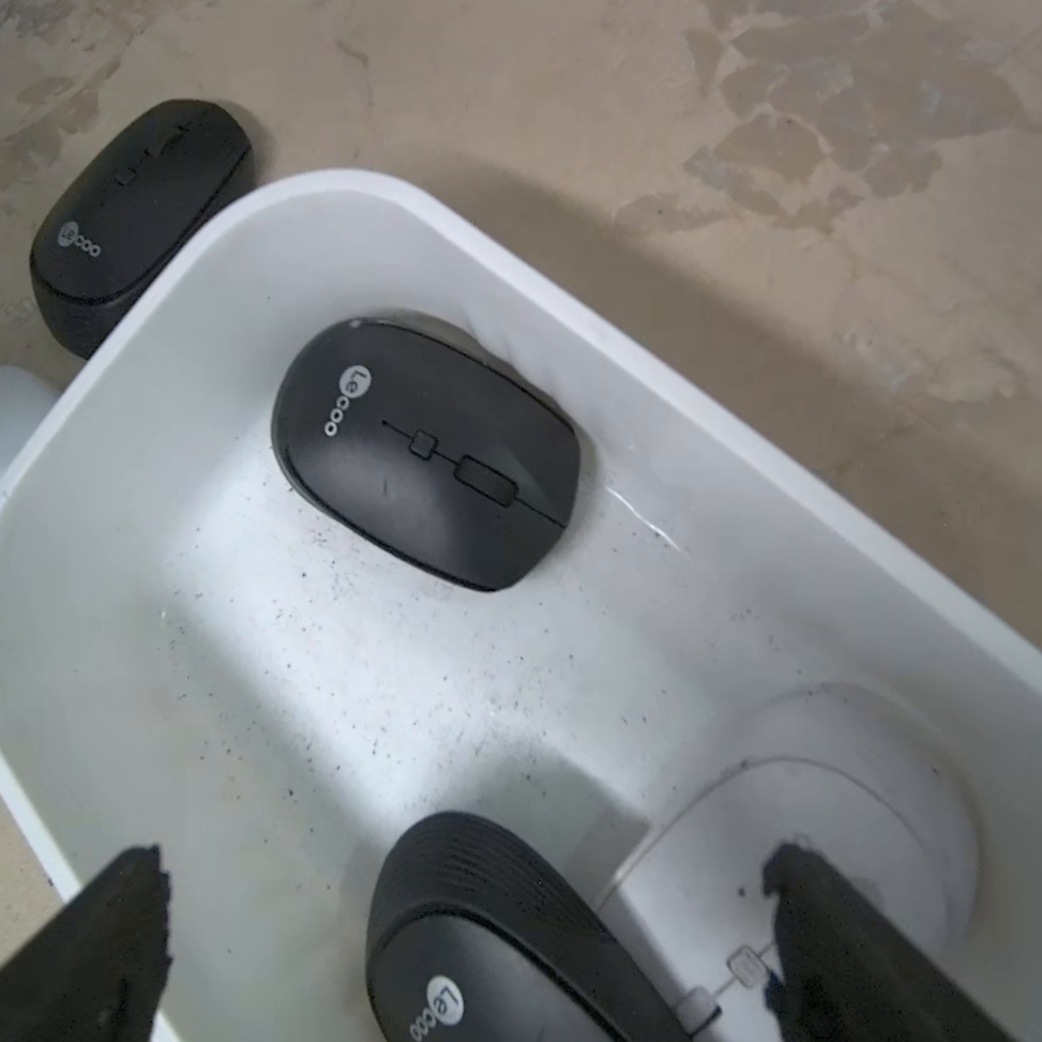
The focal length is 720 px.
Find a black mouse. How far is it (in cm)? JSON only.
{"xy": [168, 175], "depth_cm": 25.6}
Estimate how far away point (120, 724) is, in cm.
20.4
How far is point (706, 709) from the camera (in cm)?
19.7
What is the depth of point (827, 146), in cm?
22.3
